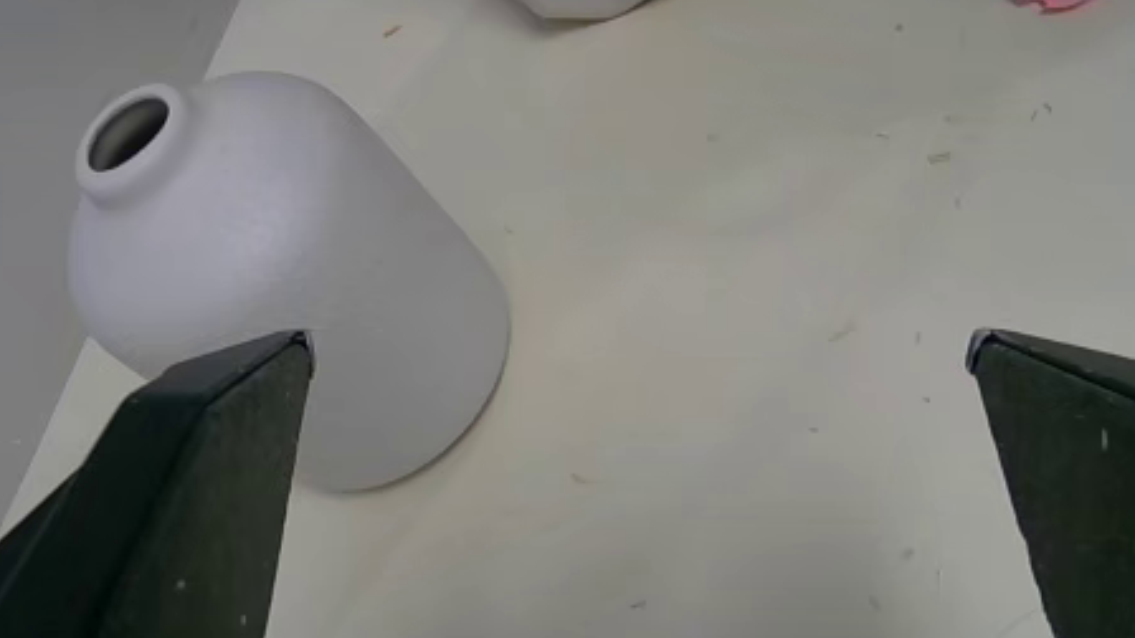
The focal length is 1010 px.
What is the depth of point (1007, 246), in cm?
21.0
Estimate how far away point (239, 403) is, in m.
0.084
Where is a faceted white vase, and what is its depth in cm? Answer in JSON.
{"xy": [244, 213], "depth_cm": 18.9}
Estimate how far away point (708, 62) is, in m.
0.276
